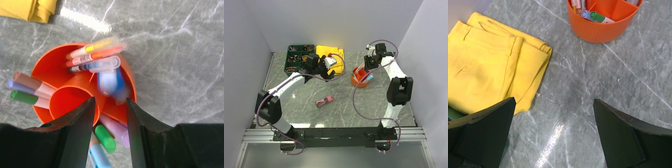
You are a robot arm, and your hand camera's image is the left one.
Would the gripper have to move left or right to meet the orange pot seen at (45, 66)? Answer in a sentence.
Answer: The orange pot seen at (45, 66) lies to the gripper's left.
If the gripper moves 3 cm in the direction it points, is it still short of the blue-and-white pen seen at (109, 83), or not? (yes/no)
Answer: no
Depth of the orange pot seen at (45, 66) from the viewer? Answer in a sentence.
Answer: The photo places the orange pot seen at (45, 66) at a depth of 18.7 cm.
